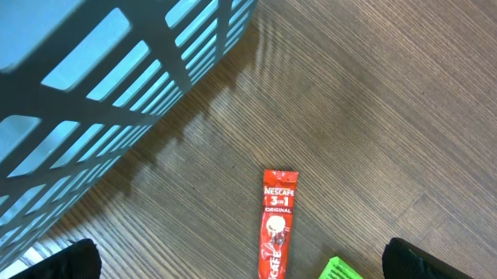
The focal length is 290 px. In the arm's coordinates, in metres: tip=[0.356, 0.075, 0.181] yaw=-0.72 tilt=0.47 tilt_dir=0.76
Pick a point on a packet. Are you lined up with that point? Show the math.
Packet: at (280, 180)
Spot straight below the gripper: (233, 188)
Offset right in the picture ~ 0.047 m
Offset up in the picture ~ 0.010 m
Picture right, in the arm's axes = (cos(yaw), sin(yaw)) = (cos(-0.72), sin(-0.72)) = (0.752, -0.659)
Picture up, in the arm's axes = (-sin(yaw), cos(yaw)) = (0.659, 0.752)
Move = offset right * picture right + offset up * picture up = 0.047 * (0.752, -0.659) + 0.010 * (0.659, 0.752) = (0.042, -0.023) m
New position = tip + move = (0.356, 0.075) + (0.042, -0.023) = (0.398, 0.052) m
Distance to move = sqrt(0.042**2 + (-0.023)**2) = 0.048 m
Lined up (within 0.02 m)? 0.048 >= 0.02, so no
